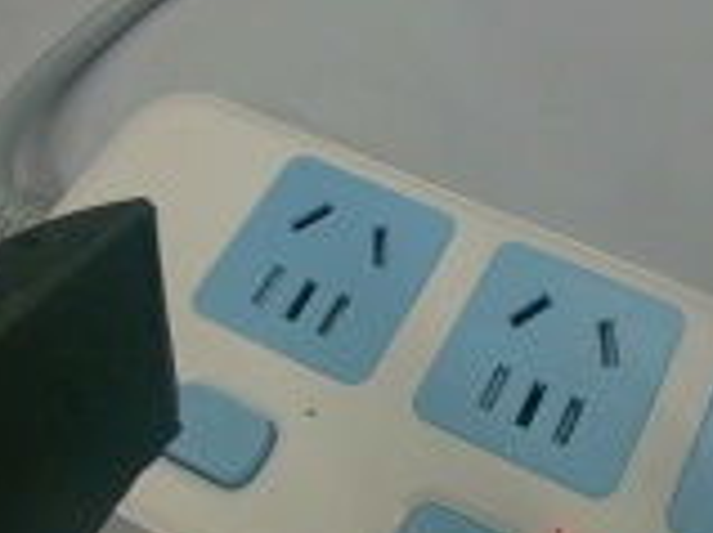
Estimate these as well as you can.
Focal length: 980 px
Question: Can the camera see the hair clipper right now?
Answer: nope

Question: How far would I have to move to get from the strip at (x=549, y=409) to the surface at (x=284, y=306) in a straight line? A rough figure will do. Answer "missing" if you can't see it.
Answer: Just about 0.05 m.

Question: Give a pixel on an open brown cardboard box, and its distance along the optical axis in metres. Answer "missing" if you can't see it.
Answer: missing

